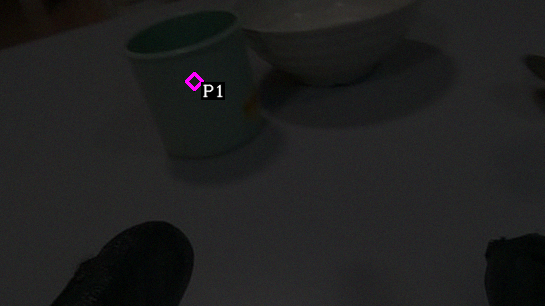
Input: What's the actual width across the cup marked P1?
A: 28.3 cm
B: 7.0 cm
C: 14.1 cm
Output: B
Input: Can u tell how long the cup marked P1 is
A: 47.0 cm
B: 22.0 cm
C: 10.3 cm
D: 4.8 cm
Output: C
